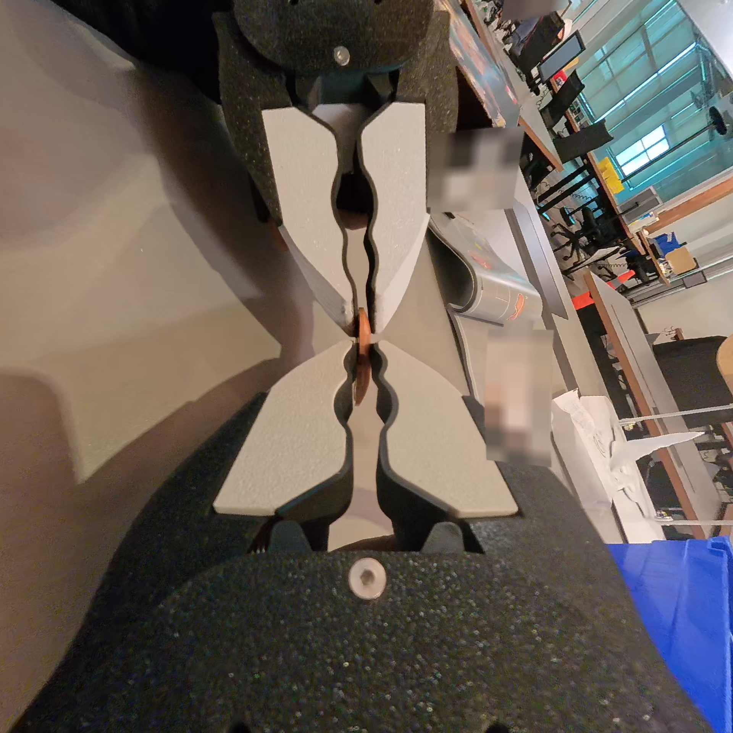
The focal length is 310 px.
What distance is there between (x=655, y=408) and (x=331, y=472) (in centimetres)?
186.7

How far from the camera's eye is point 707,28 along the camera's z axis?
450.7 cm

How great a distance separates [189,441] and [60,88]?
0.184 m

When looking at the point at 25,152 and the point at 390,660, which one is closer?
the point at 390,660

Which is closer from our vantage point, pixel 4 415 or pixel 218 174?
pixel 4 415

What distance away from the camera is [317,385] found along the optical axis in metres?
0.098

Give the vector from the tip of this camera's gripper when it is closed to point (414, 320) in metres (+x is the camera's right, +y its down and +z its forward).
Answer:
(0.041, -0.030, 0.122)

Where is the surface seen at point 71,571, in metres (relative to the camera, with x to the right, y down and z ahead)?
(-0.098, 0.068, 0.102)

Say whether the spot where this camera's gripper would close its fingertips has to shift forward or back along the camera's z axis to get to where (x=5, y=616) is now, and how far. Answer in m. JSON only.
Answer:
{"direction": "back", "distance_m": 0.053}

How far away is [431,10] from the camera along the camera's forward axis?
0.113m

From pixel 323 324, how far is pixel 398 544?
5.60 inches

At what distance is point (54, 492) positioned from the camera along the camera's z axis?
0.105 metres

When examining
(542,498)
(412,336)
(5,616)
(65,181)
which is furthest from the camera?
(412,336)

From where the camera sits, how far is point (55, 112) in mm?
145

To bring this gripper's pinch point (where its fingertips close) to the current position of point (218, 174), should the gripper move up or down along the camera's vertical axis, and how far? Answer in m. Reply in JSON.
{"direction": "up", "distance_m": 0.109}

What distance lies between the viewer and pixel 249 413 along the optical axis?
0.286 ft

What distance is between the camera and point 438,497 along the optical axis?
0.067m

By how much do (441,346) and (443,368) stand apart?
0.022m

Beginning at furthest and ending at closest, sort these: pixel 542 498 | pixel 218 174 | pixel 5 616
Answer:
pixel 218 174, pixel 5 616, pixel 542 498

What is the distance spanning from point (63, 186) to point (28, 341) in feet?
0.248

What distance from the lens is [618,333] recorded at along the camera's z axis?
4.737 feet

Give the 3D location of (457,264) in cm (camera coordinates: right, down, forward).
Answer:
(10.4, -11.6, 35.1)

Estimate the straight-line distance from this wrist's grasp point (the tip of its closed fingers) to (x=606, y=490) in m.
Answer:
0.337

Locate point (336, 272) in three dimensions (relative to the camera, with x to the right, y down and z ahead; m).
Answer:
(-0.013, -0.040, 0.129)

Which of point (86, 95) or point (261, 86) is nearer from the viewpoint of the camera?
point (261, 86)

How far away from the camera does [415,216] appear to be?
129 millimetres

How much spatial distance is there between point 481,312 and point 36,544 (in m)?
0.315
